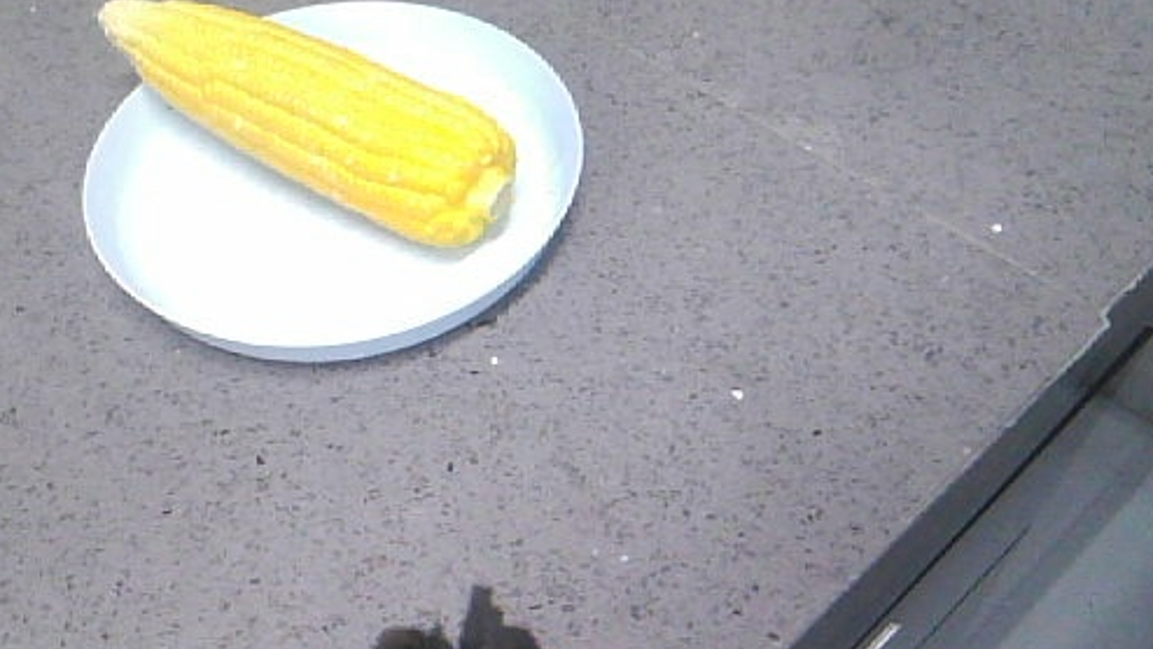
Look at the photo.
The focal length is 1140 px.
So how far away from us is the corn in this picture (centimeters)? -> The corn sits about 39 cm away.
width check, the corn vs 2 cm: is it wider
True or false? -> true
